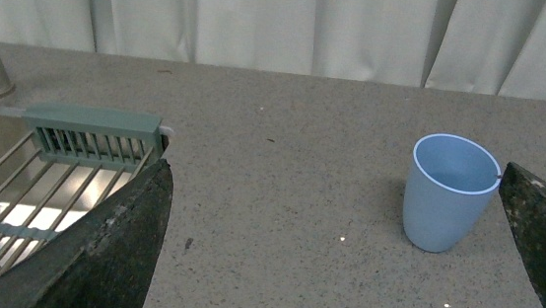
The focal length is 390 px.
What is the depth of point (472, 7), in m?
0.57
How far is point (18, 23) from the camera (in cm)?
69.2
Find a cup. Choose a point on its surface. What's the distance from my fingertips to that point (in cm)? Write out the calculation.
Where the fingertips would meet: at (331, 184), depth ≈ 10.2 cm
Cup: at (453, 179), depth ≈ 40.7 cm
Forward = object depth − fingertip depth = 40.7 − 10.2 = 30.5 cm
Right of the fingertips ≈ 15.4 cm
Down from the fingertips ≈ 5.9 cm
Straight-line distance = √(forward² + right² + down²) = √(30.5² + 15.4² + 5.9²) = 34.7 cm
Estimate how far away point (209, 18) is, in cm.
64.7
